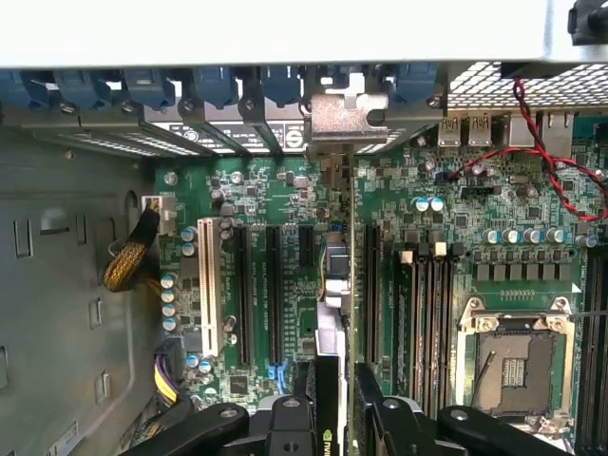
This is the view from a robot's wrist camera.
### The CPU socket @ column 513, row 361 to the gpu @ column 339, row 285, how far (centimetres)?
They're about 17.6 cm apart.

### Say which is more distant from the camera: the gpu @ column 339, row 285 or the CPU socket @ column 513, row 361.
The CPU socket.

### How far from the camera would you say the motherboard @ column 285, row 190 is (centimetres)?
23.5 cm or so.

### Please report the distance between the lens and the spot at column 54, row 95. Answer in centimetres.
It's roughly 12.0 cm from the lens.

### Please tell me the depth of the spot at column 284, row 27 as seen from the camera. Answer in centimetres.
About 8.1 cm.

### The spot at column 47, row 125 or the spot at column 544, row 391: which one is nearer the camera?
The spot at column 47, row 125, I think.

